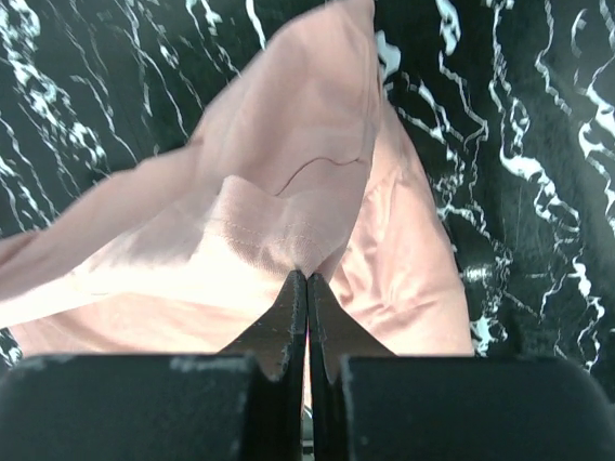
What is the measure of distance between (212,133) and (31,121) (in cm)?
22.9

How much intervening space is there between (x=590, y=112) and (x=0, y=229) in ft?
2.075

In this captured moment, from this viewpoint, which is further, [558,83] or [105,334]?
[105,334]

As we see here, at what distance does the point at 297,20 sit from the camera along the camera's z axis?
32.3 cm

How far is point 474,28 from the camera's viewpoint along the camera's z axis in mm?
305

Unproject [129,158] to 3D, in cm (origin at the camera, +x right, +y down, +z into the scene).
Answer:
(-18.2, -7.3, 43.2)

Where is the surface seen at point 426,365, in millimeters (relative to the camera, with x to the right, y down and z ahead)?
(10, 11, 34)

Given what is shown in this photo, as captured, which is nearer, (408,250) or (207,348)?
(408,250)

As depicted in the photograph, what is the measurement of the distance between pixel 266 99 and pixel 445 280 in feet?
0.697

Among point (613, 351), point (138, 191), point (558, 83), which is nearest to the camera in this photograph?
point (558, 83)

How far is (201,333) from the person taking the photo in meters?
0.485

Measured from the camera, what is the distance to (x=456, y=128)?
332mm

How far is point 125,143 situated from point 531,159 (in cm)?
37.3

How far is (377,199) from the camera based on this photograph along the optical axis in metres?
0.354

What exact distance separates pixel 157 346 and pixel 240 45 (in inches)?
14.01

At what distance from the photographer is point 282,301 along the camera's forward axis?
0.377 feet

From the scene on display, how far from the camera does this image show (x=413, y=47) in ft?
1.053

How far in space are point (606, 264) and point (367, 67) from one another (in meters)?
0.246

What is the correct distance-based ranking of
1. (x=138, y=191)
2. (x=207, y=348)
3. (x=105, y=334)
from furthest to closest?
(x=105, y=334) > (x=207, y=348) > (x=138, y=191)

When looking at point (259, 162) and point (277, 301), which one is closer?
point (277, 301)

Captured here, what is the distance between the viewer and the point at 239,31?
355mm

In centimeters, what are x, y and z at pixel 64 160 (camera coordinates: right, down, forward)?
(-26.3, -7.6, 45.8)

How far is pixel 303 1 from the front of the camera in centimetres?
33.3
